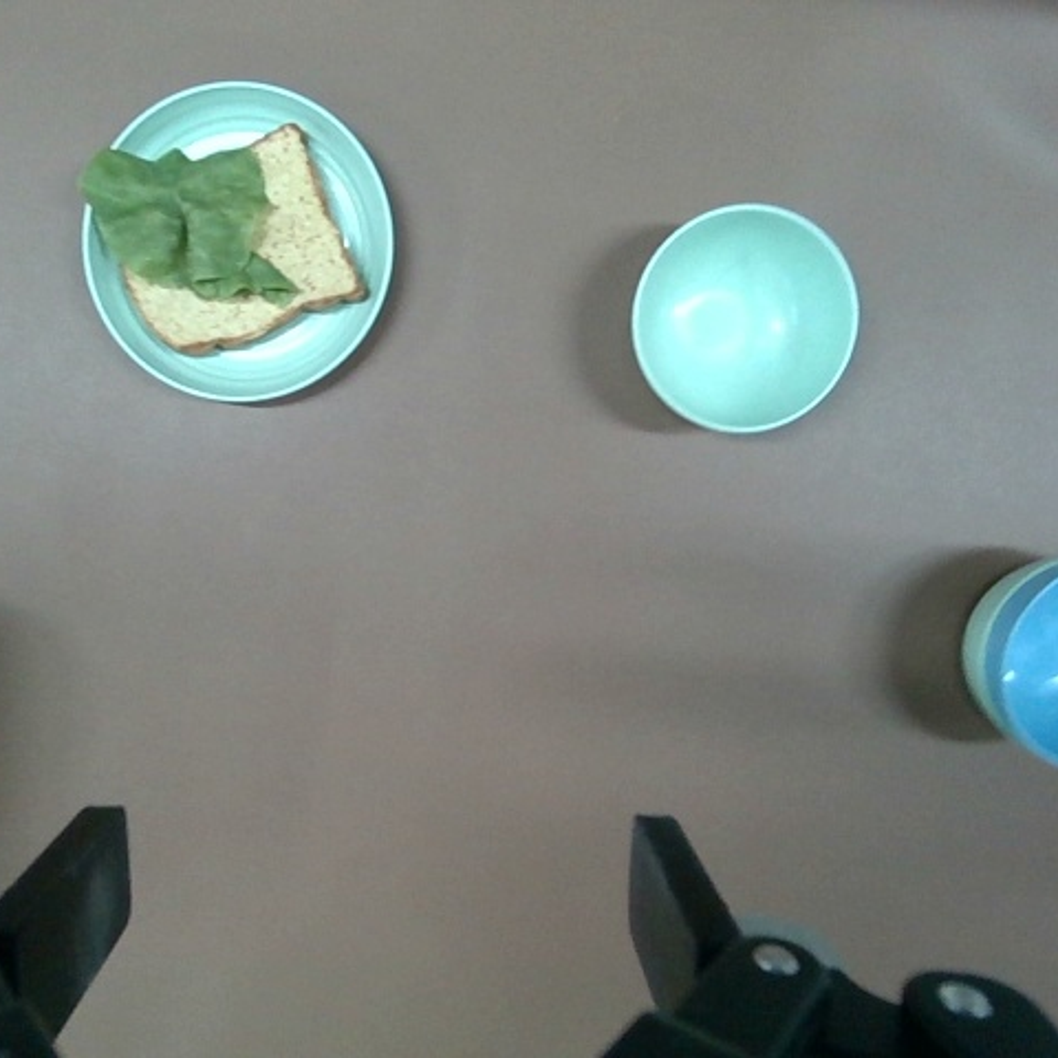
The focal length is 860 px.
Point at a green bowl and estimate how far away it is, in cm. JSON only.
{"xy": [748, 296], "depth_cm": 54.9}
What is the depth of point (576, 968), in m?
0.611
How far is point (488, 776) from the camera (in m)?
0.598
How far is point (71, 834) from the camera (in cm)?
13.8
